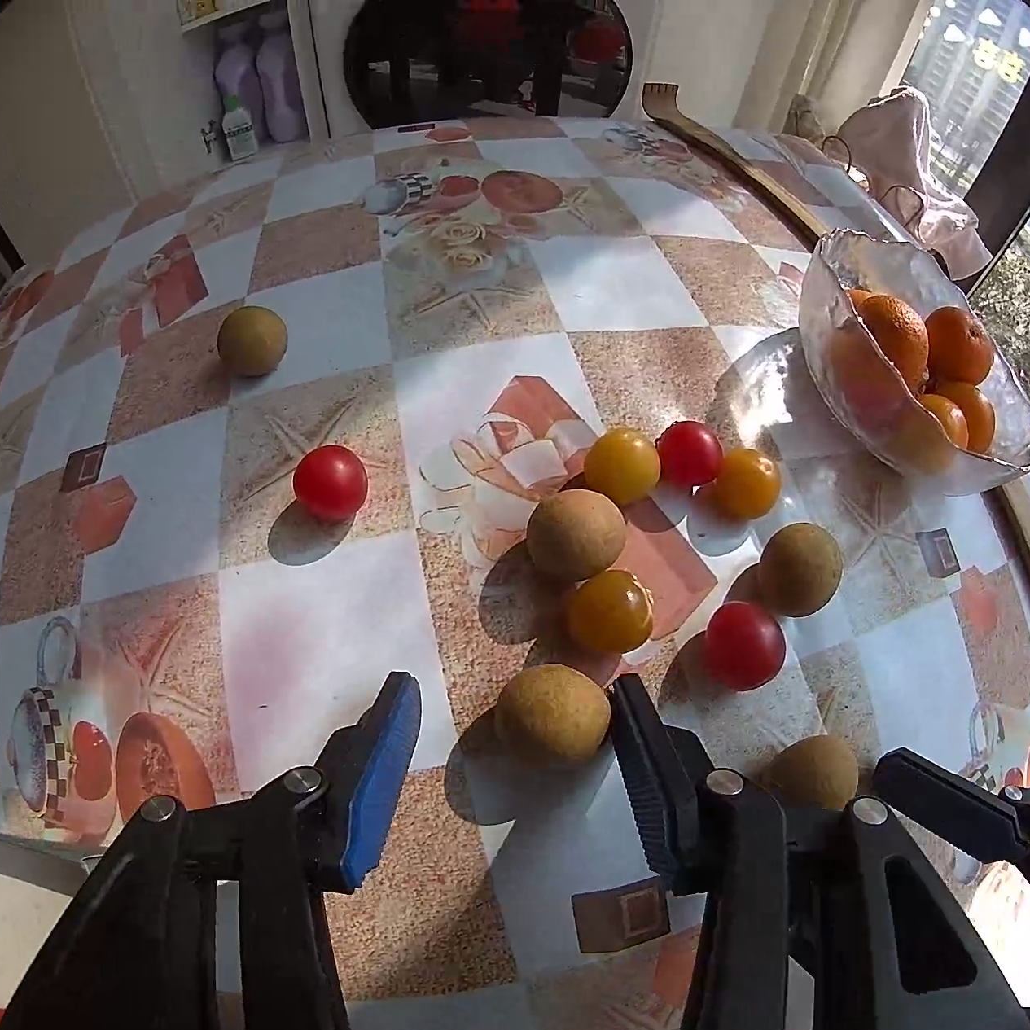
Looking at the yellow tomato at pixel (609, 610), how wide is it?
Answer: 0.9 inches
What's farther from the viewpoint: the red tomato at pixel (742, 645) or the lone tan fruit?
A: the lone tan fruit B: the red tomato
Answer: A: the lone tan fruit
